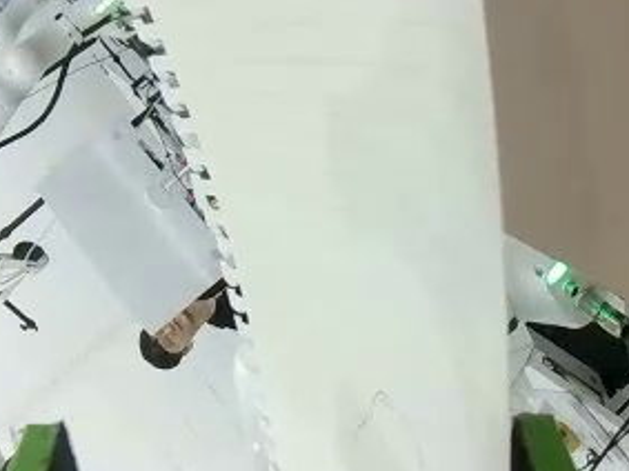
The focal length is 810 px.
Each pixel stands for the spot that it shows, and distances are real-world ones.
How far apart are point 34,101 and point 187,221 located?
0.58 meters

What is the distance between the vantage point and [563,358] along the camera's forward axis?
3.345 ft

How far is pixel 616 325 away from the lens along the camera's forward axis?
77.7 centimetres

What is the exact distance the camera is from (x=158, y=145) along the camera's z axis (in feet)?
7.97

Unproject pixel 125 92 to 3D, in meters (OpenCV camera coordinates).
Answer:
(-0.665, -0.502, 2.754)

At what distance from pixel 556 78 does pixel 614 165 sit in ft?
0.19

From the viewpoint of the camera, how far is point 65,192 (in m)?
2.39

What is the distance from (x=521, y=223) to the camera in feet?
1.95

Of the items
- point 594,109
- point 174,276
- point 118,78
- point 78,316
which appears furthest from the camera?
point 78,316

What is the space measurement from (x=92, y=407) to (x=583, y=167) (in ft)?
9.74

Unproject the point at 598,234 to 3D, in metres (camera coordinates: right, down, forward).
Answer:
(0.180, -0.001, 0.491)

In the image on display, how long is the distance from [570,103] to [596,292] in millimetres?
439

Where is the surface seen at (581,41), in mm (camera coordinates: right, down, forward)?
(127, -94, 364)

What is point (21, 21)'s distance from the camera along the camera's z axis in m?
2.25

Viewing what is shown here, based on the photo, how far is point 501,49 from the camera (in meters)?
0.44

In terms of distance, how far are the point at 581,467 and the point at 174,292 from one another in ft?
5.02

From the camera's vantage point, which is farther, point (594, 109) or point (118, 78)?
point (118, 78)

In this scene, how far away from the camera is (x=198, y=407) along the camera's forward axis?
3128 millimetres

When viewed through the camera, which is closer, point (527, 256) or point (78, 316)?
point (527, 256)

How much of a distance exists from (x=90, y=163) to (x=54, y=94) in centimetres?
25.4

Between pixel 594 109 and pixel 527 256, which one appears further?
pixel 527 256

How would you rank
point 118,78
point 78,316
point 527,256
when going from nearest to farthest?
point 527,256 → point 118,78 → point 78,316

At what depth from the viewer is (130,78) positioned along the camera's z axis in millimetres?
2672
